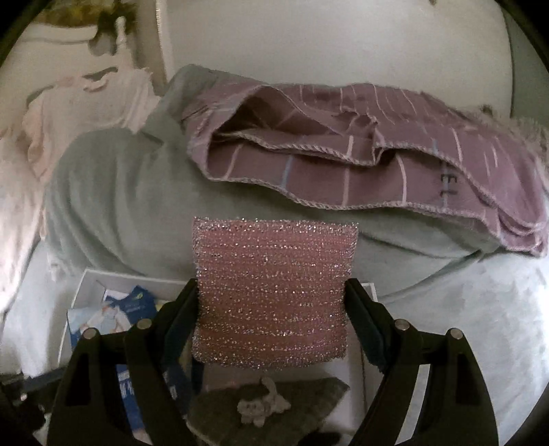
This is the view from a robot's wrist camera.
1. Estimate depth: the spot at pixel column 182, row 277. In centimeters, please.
Its depth is about 15.6 cm.
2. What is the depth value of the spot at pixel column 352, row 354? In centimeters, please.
Roughly 13.3 cm.
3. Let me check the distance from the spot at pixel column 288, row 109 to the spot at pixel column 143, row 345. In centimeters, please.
roughly 20.4 cm
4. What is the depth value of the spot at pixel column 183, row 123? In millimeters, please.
I'd say 397 mm.
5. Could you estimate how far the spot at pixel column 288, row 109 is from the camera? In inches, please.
7.0 in or so.
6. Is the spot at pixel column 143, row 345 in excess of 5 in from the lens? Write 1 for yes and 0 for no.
0
